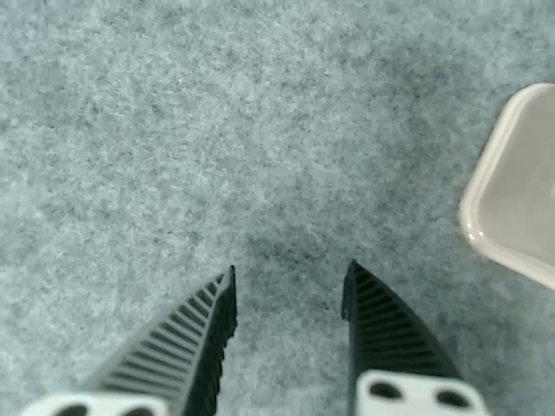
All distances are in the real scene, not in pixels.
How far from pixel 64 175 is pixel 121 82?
3.3cm

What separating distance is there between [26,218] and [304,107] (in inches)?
3.56

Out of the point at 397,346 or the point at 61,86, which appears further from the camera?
the point at 61,86

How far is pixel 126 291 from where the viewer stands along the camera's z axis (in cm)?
12.0

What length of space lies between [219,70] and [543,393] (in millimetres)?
148

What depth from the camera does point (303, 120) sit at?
123mm

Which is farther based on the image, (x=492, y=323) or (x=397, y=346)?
(x=492, y=323)

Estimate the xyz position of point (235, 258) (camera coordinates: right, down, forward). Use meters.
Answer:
(-0.011, 0.017, 0.122)

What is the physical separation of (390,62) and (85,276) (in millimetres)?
115

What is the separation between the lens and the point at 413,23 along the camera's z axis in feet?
0.412

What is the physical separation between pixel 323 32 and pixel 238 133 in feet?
0.135

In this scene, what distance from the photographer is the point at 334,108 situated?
0.407 feet

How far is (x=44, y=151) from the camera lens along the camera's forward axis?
0.390 ft

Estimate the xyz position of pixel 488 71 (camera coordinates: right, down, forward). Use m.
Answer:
(0.070, -0.043, 0.127)

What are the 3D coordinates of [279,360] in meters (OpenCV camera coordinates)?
(0.003, 0.048, 0.123)

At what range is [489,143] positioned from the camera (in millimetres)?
127

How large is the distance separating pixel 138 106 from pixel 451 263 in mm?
109

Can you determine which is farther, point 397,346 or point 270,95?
point 270,95

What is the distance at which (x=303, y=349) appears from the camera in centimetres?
12.3

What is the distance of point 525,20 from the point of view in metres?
0.128

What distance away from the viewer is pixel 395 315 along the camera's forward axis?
0.093m
